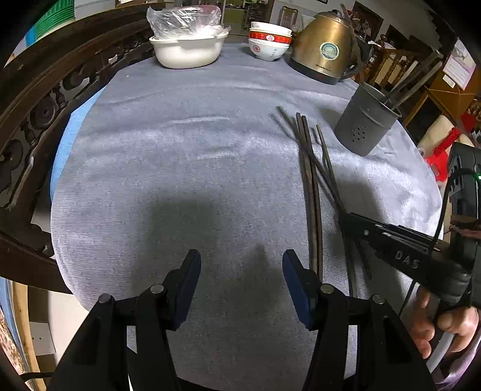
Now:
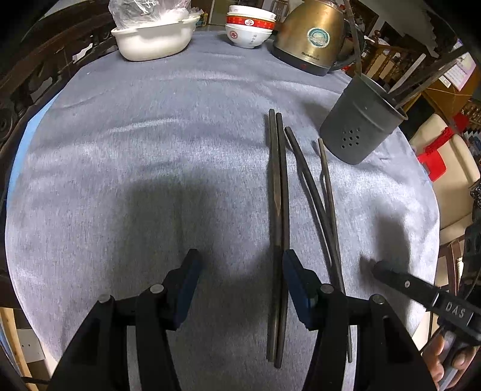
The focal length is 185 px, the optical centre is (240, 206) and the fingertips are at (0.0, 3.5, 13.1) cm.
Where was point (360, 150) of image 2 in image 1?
[367, 143]
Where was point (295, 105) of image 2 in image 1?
[315, 110]
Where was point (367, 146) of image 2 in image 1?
[371, 140]
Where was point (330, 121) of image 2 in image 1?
[342, 122]
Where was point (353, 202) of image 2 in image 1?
[363, 183]
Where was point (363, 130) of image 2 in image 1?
[367, 127]
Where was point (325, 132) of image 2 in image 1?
[339, 130]
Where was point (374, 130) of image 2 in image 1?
[376, 127]
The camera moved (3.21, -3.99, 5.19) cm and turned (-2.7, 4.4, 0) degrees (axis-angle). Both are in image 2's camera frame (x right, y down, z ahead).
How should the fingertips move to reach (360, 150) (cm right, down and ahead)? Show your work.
Same point in image 1: (367, 143)
Lens distortion: too large to triangulate
Depth by eye ≈ 18.0 cm
Right of the camera ≈ 14.5 cm
Down from the camera ≈ -6.7 cm
Offset = (right, down, depth) - fingertips = (14.5, -6.7, 18.0) - (0.0, 3.5, 13.1) = (14.5, -10.2, 4.9) cm
If I closed now, would that point be between the fingertips? no
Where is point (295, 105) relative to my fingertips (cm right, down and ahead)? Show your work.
Same point in image 1: (315, 110)
Lens distortion: too large to triangulate
Depth by eye ≈ 23.5 cm
Right of the camera ≈ 8.2 cm
Down from the camera ≈ -15.0 cm
Offset = (right, down, depth) - fingertips = (8.2, -15.0, 23.5) - (0.0, 3.5, 13.1) = (8.2, -18.5, 10.4) cm
If I closed now, would that point be between the fingertips? no
